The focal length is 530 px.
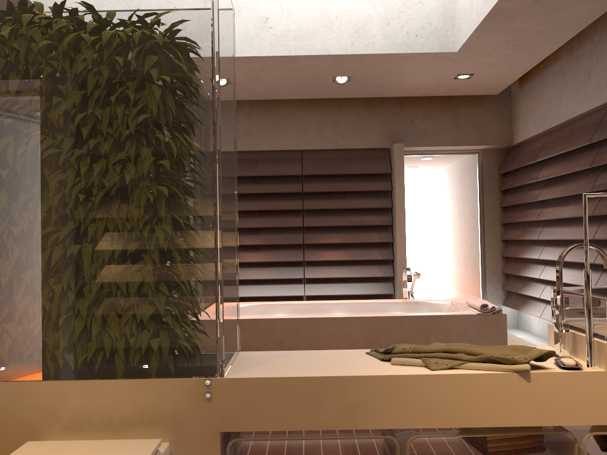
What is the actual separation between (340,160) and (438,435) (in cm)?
457

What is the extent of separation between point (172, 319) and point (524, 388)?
1007 millimetres

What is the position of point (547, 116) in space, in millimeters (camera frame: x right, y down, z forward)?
(2319, -1056, 4997)

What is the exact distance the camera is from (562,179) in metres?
4.75

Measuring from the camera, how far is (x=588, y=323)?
1500 millimetres

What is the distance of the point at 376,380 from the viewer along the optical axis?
1.48 metres

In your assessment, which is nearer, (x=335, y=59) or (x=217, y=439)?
(x=217, y=439)

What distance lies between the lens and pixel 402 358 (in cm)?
159

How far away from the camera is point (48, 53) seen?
150 cm

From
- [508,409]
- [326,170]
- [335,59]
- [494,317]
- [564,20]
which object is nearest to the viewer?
[508,409]

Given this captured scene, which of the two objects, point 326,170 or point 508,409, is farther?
point 326,170

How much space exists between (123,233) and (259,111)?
15.0 ft

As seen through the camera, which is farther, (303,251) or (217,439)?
(303,251)

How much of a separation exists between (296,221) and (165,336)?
4.33 meters

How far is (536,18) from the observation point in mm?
3647

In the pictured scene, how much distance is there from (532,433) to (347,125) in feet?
15.4

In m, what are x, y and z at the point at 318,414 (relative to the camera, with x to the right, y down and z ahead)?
(0.04, 0.52, 1.47)

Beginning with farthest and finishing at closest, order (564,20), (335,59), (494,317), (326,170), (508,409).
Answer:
(326,170), (335,59), (564,20), (494,317), (508,409)

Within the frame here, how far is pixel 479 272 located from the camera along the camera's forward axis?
6090 mm

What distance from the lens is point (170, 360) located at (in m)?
1.48

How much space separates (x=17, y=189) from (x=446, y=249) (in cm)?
524

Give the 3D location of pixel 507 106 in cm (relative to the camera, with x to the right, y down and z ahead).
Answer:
(227, -134, 585)

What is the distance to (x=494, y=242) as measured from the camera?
6.07 m
